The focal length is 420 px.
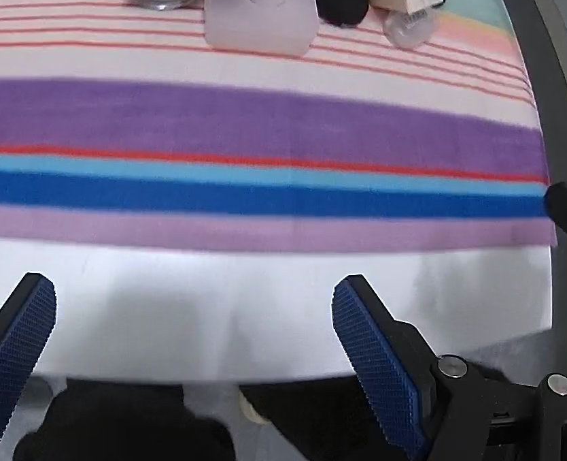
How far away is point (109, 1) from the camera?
260mm

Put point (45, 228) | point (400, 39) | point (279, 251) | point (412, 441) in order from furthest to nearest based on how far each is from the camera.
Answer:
point (400, 39), point (279, 251), point (45, 228), point (412, 441)

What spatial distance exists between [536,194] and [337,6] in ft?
0.84

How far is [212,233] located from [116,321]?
82 millimetres

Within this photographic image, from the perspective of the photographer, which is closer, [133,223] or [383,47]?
[133,223]

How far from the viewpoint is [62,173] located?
238 millimetres

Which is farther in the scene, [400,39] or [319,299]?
[400,39]

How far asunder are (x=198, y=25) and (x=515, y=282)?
343 millimetres

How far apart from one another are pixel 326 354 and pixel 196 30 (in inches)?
9.74

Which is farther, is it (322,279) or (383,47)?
(383,47)

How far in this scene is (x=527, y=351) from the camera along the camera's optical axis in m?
0.92

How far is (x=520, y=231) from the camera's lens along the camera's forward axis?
1.124 ft

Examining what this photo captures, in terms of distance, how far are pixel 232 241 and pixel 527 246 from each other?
0.903ft

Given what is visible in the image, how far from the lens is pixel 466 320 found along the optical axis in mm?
314

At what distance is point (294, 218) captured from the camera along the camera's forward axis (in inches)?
11.00

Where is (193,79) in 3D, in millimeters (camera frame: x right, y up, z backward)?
(-60, 104, -270)

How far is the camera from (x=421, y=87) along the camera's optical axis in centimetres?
32.7

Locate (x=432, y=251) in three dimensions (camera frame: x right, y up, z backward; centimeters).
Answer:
(11.5, -1.9, -30.9)

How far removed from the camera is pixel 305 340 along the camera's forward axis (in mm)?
273

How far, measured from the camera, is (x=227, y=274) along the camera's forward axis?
26.3 cm

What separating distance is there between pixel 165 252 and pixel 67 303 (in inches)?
2.77

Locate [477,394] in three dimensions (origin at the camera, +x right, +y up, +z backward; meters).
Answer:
(0.042, -0.035, -0.077)

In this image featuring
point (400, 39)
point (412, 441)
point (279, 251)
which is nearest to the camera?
point (412, 441)
